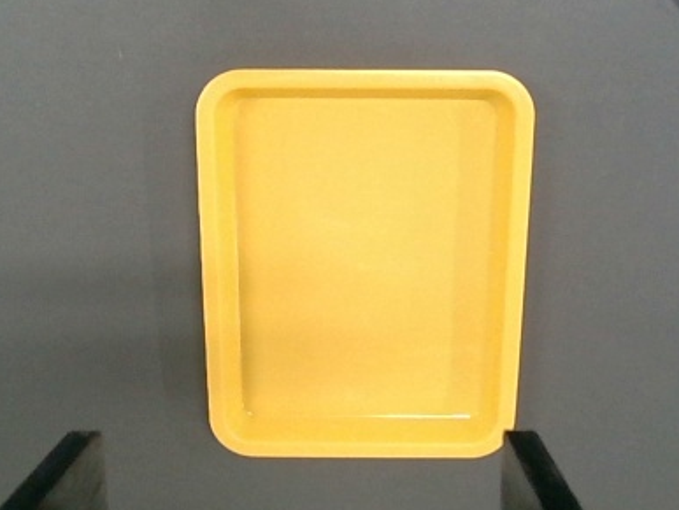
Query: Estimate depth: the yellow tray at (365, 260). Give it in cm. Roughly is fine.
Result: 58 centimeters
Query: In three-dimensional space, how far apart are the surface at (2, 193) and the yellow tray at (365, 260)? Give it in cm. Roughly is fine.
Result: 32 centimeters
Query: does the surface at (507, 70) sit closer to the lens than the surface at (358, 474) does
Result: yes
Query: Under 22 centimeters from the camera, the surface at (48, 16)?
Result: no
